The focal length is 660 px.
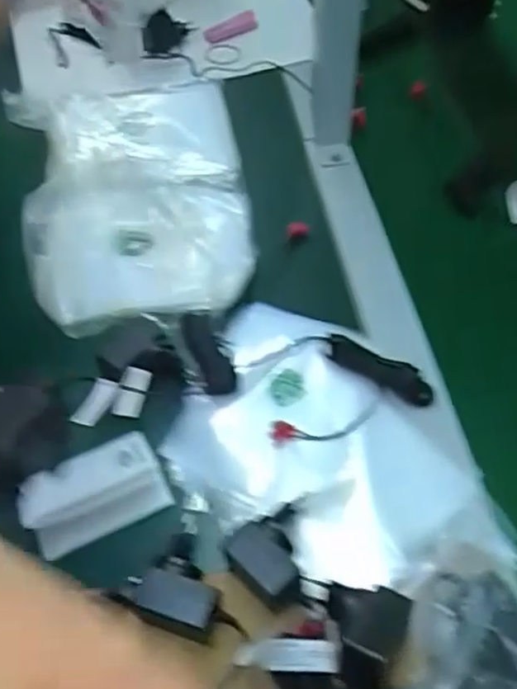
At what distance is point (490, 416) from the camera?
68.8cm

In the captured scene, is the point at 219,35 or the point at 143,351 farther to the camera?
the point at 219,35

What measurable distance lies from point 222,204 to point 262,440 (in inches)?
10.57

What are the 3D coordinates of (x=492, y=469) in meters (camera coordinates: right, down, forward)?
(0.251, 0.134, 0.704)

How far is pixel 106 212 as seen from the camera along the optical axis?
0.68m

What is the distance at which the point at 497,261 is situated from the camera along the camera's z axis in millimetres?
719

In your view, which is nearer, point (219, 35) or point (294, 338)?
point (294, 338)

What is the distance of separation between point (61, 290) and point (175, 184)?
0.566 ft

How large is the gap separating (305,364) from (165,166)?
0.28 m

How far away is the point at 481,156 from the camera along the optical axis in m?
0.74

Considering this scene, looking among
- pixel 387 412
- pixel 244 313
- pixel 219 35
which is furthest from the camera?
pixel 219 35

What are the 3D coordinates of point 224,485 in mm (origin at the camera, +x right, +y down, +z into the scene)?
(-28, 115, 533)

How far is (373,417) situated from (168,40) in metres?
0.64

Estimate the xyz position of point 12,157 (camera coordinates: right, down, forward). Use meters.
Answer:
(-0.273, -0.208, 0.743)

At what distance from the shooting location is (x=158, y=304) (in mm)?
628

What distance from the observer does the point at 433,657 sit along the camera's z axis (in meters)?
0.44

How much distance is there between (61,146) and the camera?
71.9 centimetres

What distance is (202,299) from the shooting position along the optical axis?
63.3 cm

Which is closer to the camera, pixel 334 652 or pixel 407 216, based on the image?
pixel 334 652

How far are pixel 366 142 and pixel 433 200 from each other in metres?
0.10

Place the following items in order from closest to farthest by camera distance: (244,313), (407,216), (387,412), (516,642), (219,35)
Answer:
(516,642), (387,412), (244,313), (407,216), (219,35)

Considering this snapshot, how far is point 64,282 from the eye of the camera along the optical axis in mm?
625

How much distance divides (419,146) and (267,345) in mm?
310
